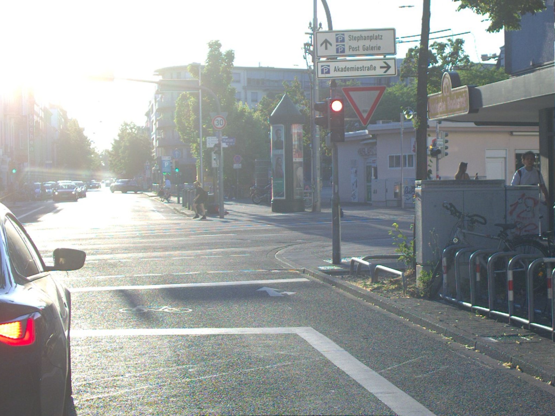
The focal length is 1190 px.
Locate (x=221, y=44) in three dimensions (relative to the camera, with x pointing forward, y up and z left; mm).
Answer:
(59044, 8052, 2786)

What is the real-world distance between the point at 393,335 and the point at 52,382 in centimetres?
760

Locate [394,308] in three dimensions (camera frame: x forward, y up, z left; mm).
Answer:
(14730, -1241, -1454)

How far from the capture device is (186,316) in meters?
13.9

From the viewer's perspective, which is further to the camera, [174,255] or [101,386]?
[174,255]

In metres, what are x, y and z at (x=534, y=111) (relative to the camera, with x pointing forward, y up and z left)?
(24.41, 1.98, -5.30)

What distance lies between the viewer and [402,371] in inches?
391

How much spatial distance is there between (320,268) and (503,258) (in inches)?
331

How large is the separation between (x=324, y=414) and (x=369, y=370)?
205 cm

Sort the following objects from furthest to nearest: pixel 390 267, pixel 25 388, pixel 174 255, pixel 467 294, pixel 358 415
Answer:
pixel 174 255
pixel 390 267
pixel 467 294
pixel 358 415
pixel 25 388

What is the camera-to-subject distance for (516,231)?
15.1 meters

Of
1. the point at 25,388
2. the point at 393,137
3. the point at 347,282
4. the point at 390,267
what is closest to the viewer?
the point at 25,388

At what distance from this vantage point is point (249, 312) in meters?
14.4

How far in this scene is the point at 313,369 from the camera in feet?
33.2

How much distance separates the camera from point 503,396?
8.80 meters

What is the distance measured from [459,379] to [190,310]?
579 centimetres

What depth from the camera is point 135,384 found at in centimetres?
905

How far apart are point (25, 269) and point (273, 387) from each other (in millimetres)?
3797

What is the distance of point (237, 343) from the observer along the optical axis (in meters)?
11.6

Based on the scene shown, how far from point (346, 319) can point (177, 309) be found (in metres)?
2.22

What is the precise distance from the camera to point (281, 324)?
1329 centimetres

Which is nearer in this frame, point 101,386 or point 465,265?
point 101,386

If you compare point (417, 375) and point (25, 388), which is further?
point (417, 375)
